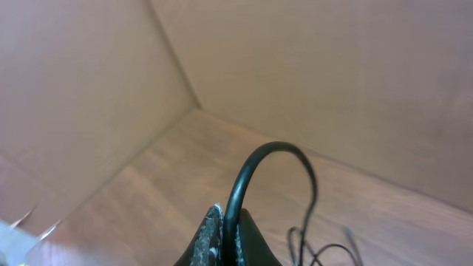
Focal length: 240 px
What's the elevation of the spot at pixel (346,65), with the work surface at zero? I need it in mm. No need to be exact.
306 mm

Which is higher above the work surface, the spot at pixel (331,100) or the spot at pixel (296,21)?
The spot at pixel (296,21)

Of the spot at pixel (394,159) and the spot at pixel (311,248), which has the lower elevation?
The spot at pixel (311,248)

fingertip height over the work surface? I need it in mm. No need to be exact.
494 mm

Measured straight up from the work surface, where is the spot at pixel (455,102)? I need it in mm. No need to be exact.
261 mm

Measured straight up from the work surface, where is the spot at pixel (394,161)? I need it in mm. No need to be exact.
75 mm

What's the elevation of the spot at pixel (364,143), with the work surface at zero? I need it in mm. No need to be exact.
104 mm

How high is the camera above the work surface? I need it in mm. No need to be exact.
578 mm

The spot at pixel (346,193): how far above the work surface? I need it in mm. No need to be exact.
0 mm

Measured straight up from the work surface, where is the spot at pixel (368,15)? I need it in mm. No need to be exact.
400 mm

